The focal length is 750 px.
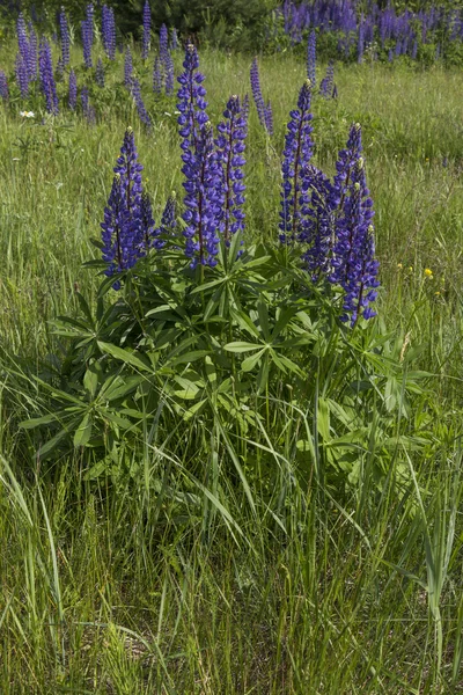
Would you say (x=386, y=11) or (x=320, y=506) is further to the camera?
(x=386, y=11)

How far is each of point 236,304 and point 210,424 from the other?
13.6 inches

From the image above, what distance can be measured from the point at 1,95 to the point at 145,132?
131 cm

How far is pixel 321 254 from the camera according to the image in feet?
7.26

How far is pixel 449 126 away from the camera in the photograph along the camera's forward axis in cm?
611

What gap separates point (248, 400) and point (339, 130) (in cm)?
398

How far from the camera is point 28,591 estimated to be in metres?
1.67

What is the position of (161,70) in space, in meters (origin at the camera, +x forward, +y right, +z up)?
(7.22, -0.68, 2.68)

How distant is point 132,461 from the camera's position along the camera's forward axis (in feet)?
6.43

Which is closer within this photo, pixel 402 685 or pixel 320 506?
pixel 402 685

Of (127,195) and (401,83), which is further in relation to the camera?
(401,83)

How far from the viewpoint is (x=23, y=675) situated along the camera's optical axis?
1.56m

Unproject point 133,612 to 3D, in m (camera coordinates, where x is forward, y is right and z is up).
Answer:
(1.79, -0.23, -0.64)

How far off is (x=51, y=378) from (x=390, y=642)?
3.95 ft

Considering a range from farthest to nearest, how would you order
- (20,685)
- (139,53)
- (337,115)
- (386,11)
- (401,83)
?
(386,11)
(139,53)
(401,83)
(337,115)
(20,685)

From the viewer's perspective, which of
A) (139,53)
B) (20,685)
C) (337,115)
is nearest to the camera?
(20,685)

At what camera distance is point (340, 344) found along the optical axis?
6.85ft

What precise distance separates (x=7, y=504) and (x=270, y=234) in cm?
240

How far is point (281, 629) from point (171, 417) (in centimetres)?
72

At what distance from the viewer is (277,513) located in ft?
6.15

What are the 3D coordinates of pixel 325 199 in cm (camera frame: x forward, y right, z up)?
(218, 28, 43)

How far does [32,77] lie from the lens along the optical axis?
6.55m

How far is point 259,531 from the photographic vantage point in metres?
1.75
